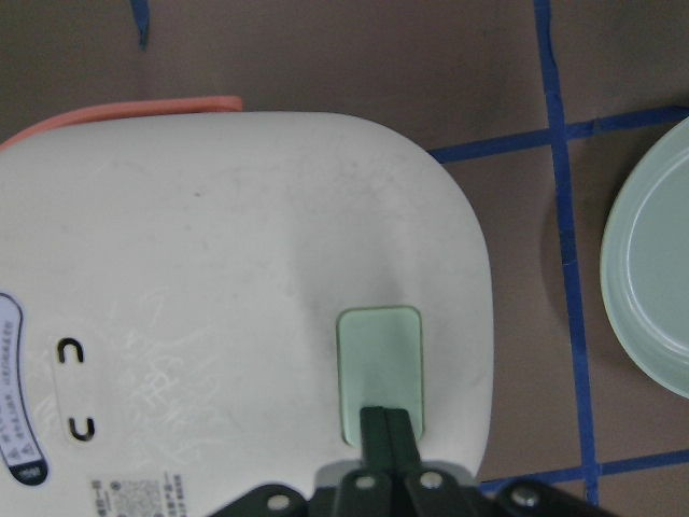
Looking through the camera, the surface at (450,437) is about 15.8 centimetres away.
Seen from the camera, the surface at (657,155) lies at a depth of 30.0 centimetres.
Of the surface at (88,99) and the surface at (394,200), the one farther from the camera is the surface at (88,99).
